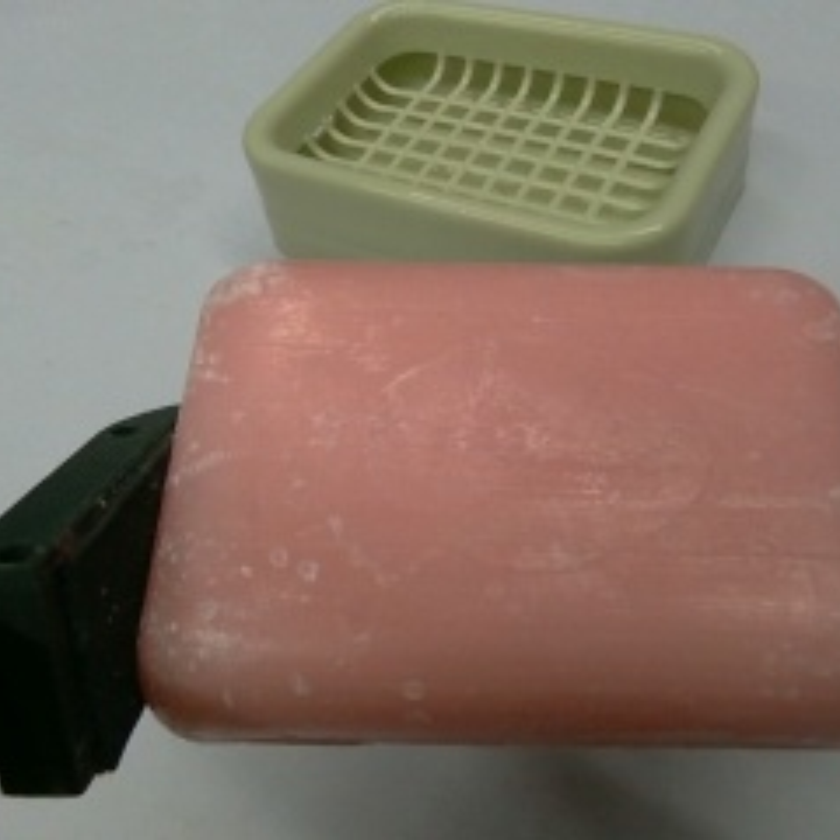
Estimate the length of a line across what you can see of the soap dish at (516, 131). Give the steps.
Real span ≈ 12.9 cm
Edges: (246, 131), (750, 131)
Apparent span = 750 − 246 = 504 px
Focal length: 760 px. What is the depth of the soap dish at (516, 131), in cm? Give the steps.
Distance = focal length × real span / apparent span = 760 × 12.9 / 504 = 19.5 cm
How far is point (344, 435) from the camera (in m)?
0.076
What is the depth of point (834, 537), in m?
0.070
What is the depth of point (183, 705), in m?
0.066
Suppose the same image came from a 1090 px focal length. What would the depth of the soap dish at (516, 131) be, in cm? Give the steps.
Distance = focal length × real span / apparent span = 1090 × 12.9 / 504 = 27.9 cm
